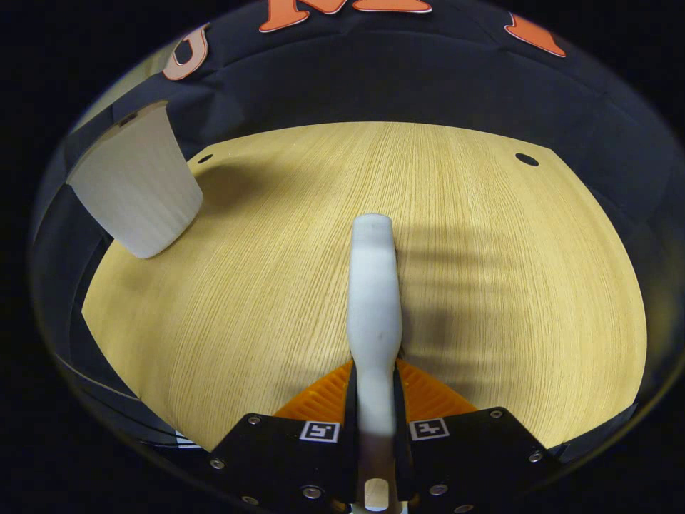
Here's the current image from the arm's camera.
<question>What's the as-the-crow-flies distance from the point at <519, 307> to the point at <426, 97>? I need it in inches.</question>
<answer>about 16.5 inches</answer>
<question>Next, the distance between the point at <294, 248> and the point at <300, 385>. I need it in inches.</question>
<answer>about 5.3 inches</answer>
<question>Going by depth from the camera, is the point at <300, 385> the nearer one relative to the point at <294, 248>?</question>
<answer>yes</answer>
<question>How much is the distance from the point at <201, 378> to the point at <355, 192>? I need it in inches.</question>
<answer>about 10.4 inches</answer>
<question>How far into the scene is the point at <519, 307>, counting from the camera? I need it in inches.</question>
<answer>about 5.4 inches</answer>
